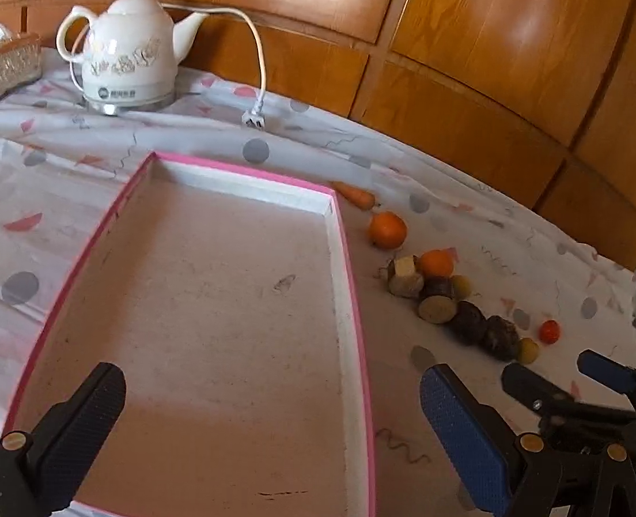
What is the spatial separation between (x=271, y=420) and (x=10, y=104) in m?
0.596

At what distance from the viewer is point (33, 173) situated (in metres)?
0.276

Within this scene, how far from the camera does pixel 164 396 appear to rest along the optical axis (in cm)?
18.0

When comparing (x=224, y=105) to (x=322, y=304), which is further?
(x=224, y=105)

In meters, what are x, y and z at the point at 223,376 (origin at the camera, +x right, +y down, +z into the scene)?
(-0.057, 0.072, 0.203)

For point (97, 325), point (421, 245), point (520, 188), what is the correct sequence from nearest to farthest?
point (97, 325) → point (421, 245) → point (520, 188)

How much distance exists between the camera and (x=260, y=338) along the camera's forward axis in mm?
233

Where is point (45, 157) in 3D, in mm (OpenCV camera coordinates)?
(-299, -116, 297)

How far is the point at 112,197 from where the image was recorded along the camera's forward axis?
0.942 ft

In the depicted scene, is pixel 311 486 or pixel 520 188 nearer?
pixel 311 486

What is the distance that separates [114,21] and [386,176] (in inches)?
17.01

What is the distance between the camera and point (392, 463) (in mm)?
198

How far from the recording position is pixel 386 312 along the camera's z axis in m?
0.301

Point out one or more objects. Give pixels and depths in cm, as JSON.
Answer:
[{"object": "shallow pink-edged tray", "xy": [356, 298], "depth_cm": 24.7}, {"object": "white floral kettle", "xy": [125, 50], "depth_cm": 36.0}, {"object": "small red tomato", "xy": [549, 331], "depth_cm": 35.2}, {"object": "small carrot", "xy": [356, 195], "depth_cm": 41.1}]

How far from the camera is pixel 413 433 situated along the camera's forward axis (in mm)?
219

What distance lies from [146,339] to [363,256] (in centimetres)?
21.9

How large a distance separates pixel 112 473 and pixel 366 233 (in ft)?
1.056

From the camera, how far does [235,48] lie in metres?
0.498
